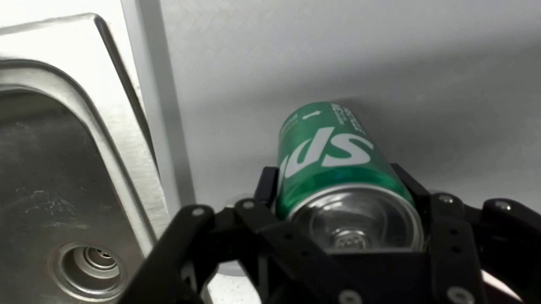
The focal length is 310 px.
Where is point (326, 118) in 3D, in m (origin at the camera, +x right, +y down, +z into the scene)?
(0.029, -0.017, 0.170)

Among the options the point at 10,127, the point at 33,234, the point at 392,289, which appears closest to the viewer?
the point at 392,289

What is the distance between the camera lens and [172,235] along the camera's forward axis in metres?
0.105

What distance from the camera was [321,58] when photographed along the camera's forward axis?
0.750 ft

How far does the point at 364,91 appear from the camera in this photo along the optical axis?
0.238 metres

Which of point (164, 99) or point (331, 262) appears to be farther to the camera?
point (164, 99)

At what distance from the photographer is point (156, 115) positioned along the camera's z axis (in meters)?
0.228

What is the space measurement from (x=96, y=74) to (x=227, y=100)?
9.8 centimetres

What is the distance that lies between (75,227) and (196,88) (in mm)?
343

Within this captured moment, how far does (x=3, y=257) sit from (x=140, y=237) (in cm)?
33.3

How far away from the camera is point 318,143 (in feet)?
0.484

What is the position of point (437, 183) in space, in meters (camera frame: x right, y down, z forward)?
(0.143, 0.030, 0.269)

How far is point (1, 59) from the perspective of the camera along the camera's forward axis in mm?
227

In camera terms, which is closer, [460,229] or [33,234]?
[460,229]

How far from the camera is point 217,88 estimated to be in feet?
0.772

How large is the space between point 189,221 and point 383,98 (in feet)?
0.606

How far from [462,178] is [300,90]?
0.535ft

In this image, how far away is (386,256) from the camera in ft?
0.304

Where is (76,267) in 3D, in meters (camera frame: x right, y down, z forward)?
(-0.316, 0.191, 0.496)

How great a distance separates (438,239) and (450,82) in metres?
0.187

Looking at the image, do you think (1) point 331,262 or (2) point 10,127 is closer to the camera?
(1) point 331,262

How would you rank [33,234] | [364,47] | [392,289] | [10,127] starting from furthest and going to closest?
1. [33,234]
2. [10,127]
3. [364,47]
4. [392,289]

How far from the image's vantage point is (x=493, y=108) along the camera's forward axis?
245 millimetres
